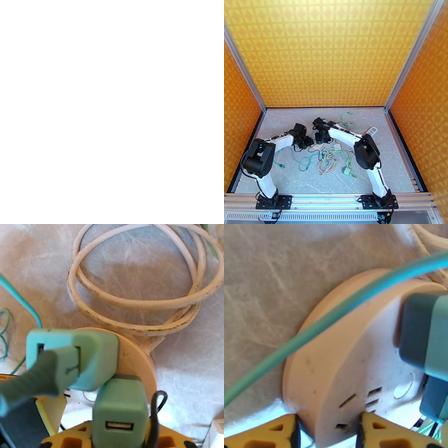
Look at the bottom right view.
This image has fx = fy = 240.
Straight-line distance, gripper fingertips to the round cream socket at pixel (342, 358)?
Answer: 1.4 in
